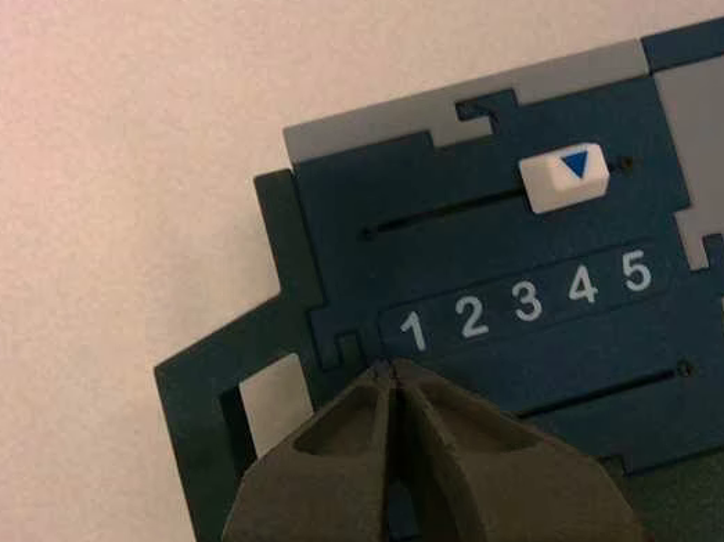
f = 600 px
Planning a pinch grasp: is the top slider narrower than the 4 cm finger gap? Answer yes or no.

yes

